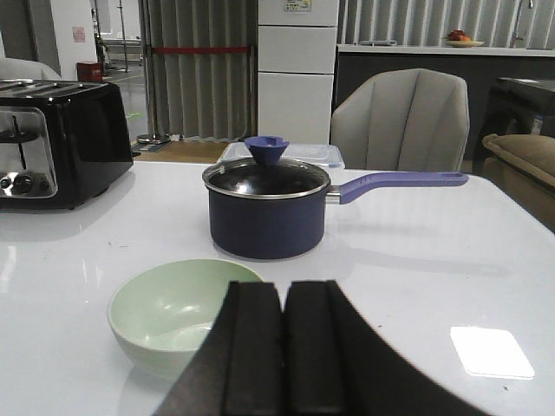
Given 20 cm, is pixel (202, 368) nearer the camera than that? Yes.
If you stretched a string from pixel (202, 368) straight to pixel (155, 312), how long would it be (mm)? 375 mm.
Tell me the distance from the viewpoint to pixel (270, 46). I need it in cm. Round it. 323 cm.
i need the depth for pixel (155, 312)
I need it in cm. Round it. 43 cm.
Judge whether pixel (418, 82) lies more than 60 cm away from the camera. Yes.
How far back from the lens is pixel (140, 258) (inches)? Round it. 21 in.
